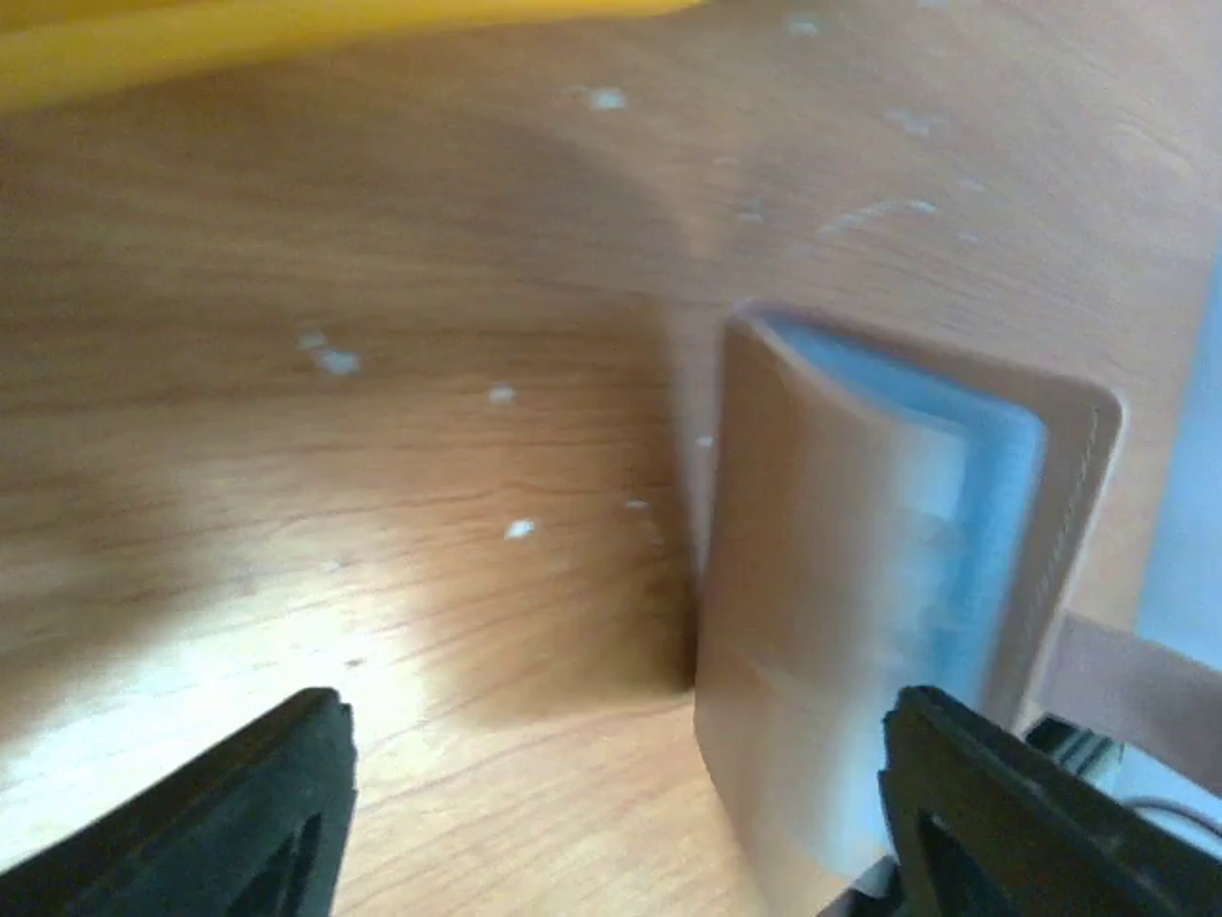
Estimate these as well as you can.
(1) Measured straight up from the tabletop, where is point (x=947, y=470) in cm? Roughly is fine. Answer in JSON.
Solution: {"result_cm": 7}
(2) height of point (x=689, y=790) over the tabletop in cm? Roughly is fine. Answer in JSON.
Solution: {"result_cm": 0}
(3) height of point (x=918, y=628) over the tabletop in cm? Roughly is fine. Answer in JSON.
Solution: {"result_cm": 7}
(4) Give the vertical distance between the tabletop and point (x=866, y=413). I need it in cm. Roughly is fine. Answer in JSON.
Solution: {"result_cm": 6}
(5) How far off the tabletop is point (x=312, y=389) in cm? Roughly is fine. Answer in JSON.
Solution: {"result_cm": 0}
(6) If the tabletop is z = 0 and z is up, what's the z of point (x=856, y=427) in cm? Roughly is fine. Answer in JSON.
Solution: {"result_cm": 6}
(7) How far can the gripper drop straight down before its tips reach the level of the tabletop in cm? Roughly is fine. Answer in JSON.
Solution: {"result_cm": 5}
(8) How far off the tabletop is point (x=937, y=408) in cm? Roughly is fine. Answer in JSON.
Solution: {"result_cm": 7}
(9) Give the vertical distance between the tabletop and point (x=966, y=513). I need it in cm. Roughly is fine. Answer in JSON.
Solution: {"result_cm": 7}
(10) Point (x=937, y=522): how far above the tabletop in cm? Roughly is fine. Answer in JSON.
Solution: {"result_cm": 7}
